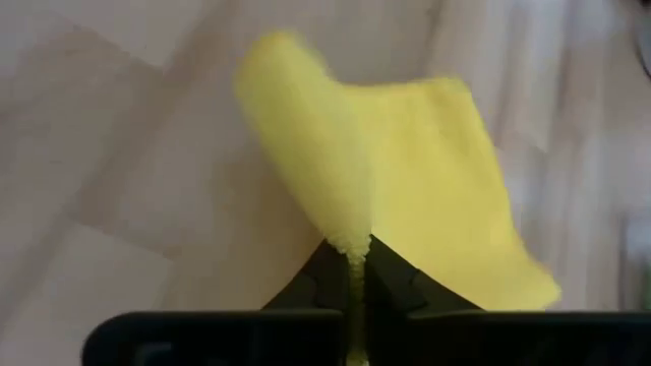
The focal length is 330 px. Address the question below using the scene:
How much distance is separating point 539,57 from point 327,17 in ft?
0.702

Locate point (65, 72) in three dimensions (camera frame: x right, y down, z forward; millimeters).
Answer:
(-108, -47, 138)

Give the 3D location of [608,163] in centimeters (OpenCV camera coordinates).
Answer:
(27.1, -2.1, 30.9)

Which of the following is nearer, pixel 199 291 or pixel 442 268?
pixel 199 291

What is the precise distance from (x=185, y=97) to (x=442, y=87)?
0.151 meters

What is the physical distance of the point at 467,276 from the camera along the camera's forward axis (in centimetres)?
18.2

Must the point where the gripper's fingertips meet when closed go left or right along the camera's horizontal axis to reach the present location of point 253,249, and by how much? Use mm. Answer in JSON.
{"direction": "left", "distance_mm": 43}

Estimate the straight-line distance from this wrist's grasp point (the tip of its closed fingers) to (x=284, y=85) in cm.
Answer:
6.0

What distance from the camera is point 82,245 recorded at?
0.129 metres

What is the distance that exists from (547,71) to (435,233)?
222 millimetres

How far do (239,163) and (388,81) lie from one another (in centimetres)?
11.2

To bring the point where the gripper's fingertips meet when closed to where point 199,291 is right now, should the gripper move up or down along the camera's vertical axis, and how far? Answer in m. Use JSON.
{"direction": "down", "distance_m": 0.028}

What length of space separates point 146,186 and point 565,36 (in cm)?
39.0

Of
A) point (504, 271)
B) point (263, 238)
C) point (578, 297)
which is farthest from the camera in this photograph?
point (578, 297)

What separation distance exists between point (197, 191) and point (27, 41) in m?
0.090

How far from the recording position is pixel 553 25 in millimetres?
315

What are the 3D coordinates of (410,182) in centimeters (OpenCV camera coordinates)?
(4.9, -0.1, 18.2)

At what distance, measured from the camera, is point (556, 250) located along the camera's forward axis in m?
0.253

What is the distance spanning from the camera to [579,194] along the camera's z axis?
0.916 feet

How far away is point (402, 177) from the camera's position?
0.181 m

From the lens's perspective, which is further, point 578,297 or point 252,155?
point 578,297

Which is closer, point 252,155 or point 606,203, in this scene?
point 252,155

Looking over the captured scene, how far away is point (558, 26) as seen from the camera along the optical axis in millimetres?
318

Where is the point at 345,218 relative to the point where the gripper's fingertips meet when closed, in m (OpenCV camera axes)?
(-0.003, -0.008, -0.006)

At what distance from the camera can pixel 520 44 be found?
0.285 m

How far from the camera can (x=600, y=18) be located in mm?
359

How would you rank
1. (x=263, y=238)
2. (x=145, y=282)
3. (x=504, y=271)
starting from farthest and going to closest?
(x=504, y=271) → (x=263, y=238) → (x=145, y=282)
